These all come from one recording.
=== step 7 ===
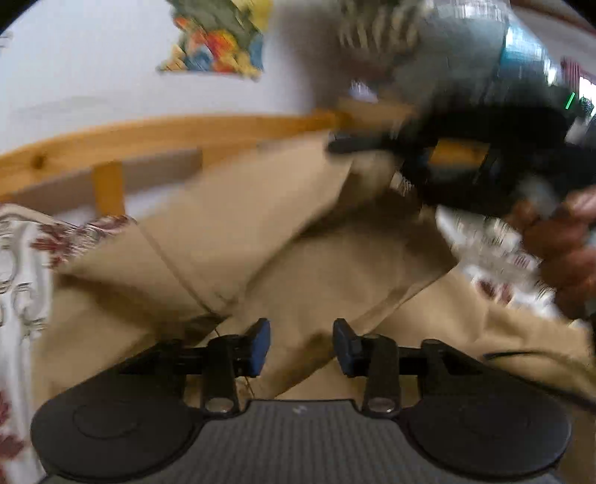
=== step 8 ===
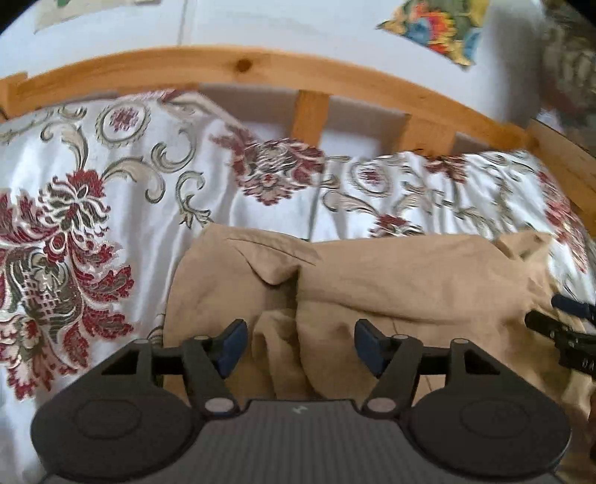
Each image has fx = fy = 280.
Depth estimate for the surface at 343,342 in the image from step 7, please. approximately 10.7 cm
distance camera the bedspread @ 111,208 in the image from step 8 approximately 20.0 cm
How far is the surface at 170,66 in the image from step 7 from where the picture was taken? approximately 35.6 cm
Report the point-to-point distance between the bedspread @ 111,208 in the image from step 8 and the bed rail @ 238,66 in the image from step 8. approximately 24.4 cm
